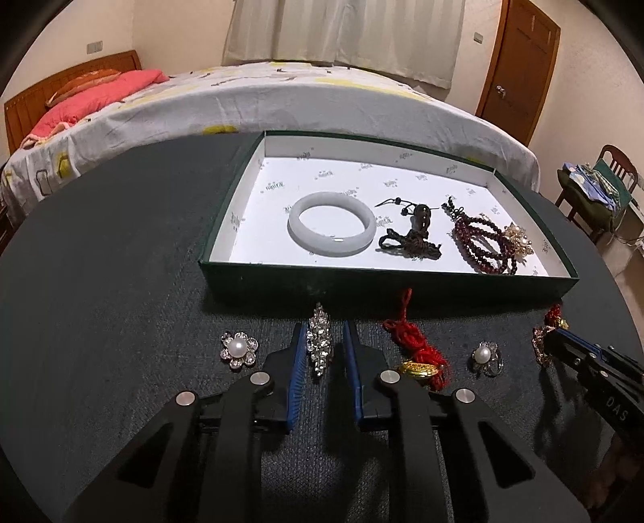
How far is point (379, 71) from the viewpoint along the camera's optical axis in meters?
1.281

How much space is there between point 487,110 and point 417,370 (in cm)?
236.5

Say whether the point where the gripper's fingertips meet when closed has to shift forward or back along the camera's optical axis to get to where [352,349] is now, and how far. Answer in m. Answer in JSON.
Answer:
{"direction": "back", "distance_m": 0.033}

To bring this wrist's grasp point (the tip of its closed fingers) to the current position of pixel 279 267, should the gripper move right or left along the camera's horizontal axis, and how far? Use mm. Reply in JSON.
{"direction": "left", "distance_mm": 22}

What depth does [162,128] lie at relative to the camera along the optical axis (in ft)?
1.245

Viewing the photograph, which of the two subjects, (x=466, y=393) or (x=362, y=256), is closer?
(x=466, y=393)

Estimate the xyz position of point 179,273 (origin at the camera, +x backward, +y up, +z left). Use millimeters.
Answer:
(-151, -3, 102)

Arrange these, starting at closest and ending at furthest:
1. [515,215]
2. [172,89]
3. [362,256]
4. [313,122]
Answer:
[362,256], [515,215], [313,122], [172,89]

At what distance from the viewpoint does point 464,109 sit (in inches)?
59.32

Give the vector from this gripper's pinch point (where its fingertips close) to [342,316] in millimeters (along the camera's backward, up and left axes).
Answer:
(-12, 7, -10)

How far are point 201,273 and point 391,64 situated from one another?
6.099 feet

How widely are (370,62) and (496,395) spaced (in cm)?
187.6

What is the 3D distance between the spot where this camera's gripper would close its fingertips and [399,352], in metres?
0.044

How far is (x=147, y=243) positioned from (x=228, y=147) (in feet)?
0.764

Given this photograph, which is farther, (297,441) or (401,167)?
(401,167)

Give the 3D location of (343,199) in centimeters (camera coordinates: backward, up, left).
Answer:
(-20.7, 6.0, -1.6)

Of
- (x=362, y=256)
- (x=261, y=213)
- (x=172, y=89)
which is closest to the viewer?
(x=362, y=256)

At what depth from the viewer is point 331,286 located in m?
0.128

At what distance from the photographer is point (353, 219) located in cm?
20.1

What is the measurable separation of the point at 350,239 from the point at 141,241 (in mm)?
176

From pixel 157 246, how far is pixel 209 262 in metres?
0.096

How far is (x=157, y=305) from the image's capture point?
13.2 cm

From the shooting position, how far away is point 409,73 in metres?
1.271

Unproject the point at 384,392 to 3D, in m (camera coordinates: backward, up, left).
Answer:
(-0.071, -0.040, -0.019)

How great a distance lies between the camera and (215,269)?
116 mm

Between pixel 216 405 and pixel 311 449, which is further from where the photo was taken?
pixel 311 449

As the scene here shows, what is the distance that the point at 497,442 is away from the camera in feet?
0.137
